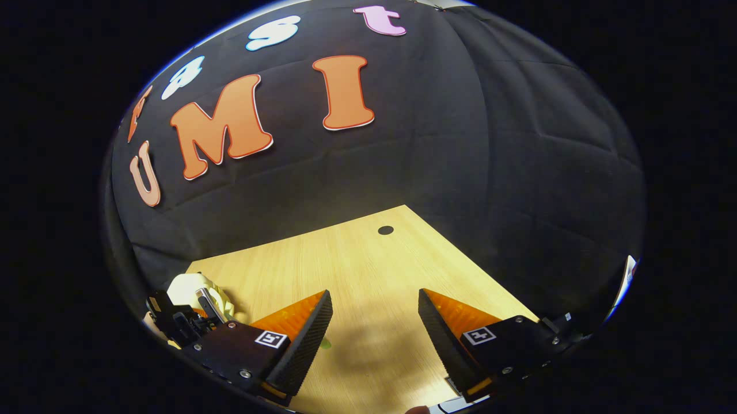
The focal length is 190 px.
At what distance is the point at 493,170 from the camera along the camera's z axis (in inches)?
23.23

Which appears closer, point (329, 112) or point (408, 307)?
point (408, 307)

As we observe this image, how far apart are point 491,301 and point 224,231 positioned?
883 mm

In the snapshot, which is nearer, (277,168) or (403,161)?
(277,168)

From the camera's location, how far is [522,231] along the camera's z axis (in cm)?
59.0

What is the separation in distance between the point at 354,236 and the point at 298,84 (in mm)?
597

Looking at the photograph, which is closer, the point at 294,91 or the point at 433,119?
the point at 294,91

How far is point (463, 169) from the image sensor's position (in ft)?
2.195

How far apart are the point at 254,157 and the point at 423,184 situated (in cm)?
64.9

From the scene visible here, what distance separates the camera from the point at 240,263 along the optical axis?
555 millimetres

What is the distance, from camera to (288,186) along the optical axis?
574 millimetres

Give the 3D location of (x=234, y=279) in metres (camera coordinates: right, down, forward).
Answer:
(-0.462, 0.260, 0.475)

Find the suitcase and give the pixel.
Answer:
[187,287]

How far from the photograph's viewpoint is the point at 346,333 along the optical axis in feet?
0.996

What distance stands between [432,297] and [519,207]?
714 mm

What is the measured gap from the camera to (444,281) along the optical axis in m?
0.392

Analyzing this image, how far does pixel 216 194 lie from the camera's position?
0.479 metres

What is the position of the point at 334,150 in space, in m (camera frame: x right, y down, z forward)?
(-0.113, -0.227, 0.559)
